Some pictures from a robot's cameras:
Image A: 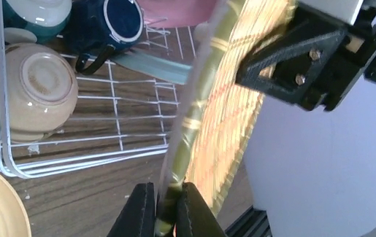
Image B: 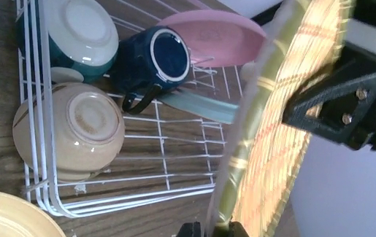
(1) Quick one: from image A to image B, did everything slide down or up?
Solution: Down
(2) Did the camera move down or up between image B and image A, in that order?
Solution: Down
